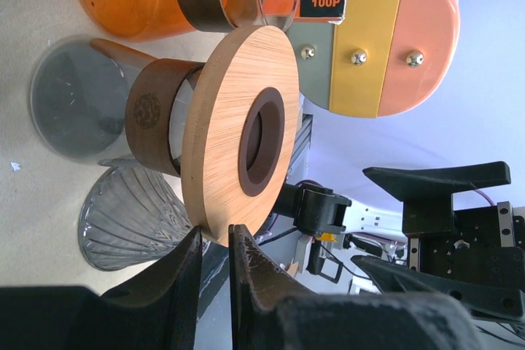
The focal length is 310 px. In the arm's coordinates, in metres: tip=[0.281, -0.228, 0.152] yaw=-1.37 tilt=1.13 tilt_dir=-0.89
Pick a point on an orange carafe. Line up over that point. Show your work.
Orange carafe: pixel (137, 20)
Going straight down, the gripper lands at: (218, 230)
Error right in the picture ≈ 0.098 m (as if seen from straight overhead; perspective puts the point's pixel left of the landing spot)
Error up in the picture ≈ 0.099 m
Picture right, in the arm's axes = (cos(yaw), sin(yaw)) = (cos(-1.37), sin(-1.37)) = (0.199, -0.980)
Picture up, in the arm's axes = (-sin(yaw), cos(yaw)) = (0.980, 0.199)
Move = error right × picture right + error up × picture up = 0.098 × (0.199, -0.980) + 0.099 × (0.980, 0.199) = (0.117, -0.076) m
New position = tip + move = (0.281, -0.228) + (0.117, -0.076) = (0.398, -0.304) m
Distance to move = √(0.117² + (-0.076)²) = 0.140 m
Already lined up (within 0.02 m)? 0.140 ≥ 0.02, so no
